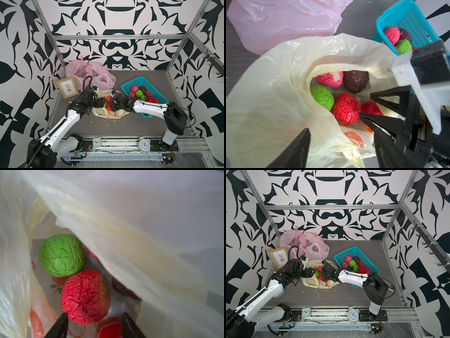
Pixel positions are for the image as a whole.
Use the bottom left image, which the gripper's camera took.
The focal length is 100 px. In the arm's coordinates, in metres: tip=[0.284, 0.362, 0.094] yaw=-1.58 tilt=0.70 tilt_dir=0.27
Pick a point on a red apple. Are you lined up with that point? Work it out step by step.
Red apple: pixel (85, 296)
Where the gripper would land if lowered straight down: (101, 312)
Offset right in the image ≈ -0.016 m
Offset up in the image ≈ 0.016 m
Image right, in the arm's axes = (cos(yaw), sin(yaw)) = (cos(-1.58), sin(-1.58)) = (-0.009, -1.000)
Image up, in the arm's axes = (-sin(yaw), cos(yaw)) = (1.000, -0.009)
Move = offset right · image right + offset up · image up = -0.016 · (-0.009, -1.000) + 0.016 · (1.000, -0.009) = (0.016, 0.016) m
New position = tip + move = (0.284, 0.362) + (0.016, 0.016) = (0.300, 0.378) m
Distance to move = √(0.016² + 0.016²) = 0.023 m
Lined up (within 0.02 m)? 0.023 ≥ 0.02, so no
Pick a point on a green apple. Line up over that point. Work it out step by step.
Green apple: pixel (61, 257)
Where the gripper would land if lowered straight down: (101, 312)
Offset right in the image ≈ -0.047 m
Offset up in the image ≈ 0.058 m
Image right, in the arm's axes = (cos(yaw), sin(yaw)) = (cos(-1.58), sin(-1.58)) = (-0.009, -1.000)
Image up, in the arm's axes = (-sin(yaw), cos(yaw)) = (1.000, -0.009)
Move = offset right · image right + offset up · image up = -0.047 · (-0.009, -1.000) + 0.058 · (1.000, -0.009) = (0.058, 0.046) m
New position = tip + move = (0.284, 0.362) + (0.058, 0.046) = (0.342, 0.408) m
Distance to move = √(0.058² + 0.046²) = 0.074 m
Lined up before moving (within 0.02 m)? 0.074 ≥ 0.02, so no
